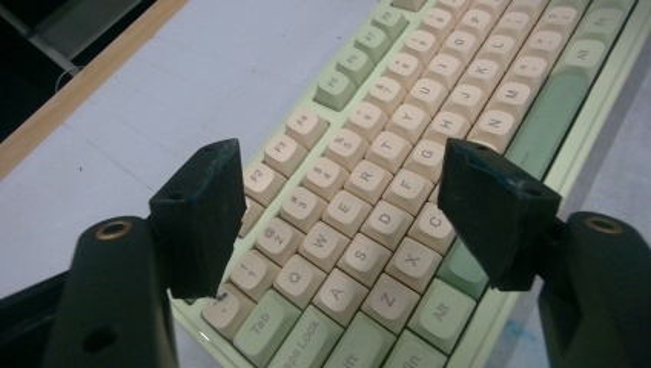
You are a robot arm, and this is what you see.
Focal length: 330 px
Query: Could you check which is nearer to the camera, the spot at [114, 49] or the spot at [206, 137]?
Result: The spot at [206, 137]
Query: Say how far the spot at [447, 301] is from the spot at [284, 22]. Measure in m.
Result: 0.259 m
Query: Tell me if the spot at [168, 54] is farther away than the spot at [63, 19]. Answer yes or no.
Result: No
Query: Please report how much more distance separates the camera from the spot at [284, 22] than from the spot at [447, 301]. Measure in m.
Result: 0.163 m
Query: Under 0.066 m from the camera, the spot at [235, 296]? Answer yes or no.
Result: No
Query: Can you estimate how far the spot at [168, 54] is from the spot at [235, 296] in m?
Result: 0.266 m
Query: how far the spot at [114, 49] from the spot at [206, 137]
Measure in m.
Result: 0.241 m
